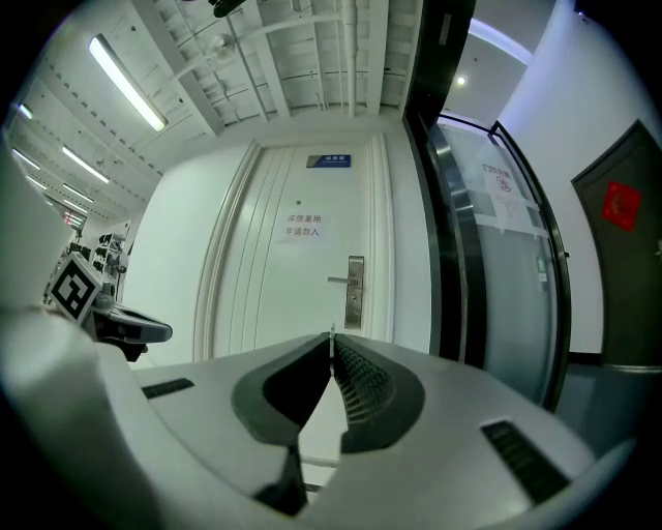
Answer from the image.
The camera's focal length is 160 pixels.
1. Estimate, in the real 3D scene, the distance from the surface at (388, 172) to the surface at (330, 256). Use millimetres.
That's roughly 656 mm.
2. Is the surface at (448, 218) in excess of 300 mm from the lens? (Y/N)
Y.
3. Could you estimate how far the surface at (282, 125) is from the camera, in millimetres?
Approximately 1194 mm.
4. Between the surface at (331, 168) and the surface at (216, 169), what's the distance, in millimetres?
Approximately 1030 mm.
5. I want to know how far the surface at (388, 172) is from the camera. Use millimetres.
Roughly 881 mm.
6. Quick one: how much further out is the surface at (216, 169) than the surface at (305, 226), in millimetres?
217 mm.
7. how far the surface at (305, 226) from the surface at (282, 125)
Use millimetres.
approx 1218 mm
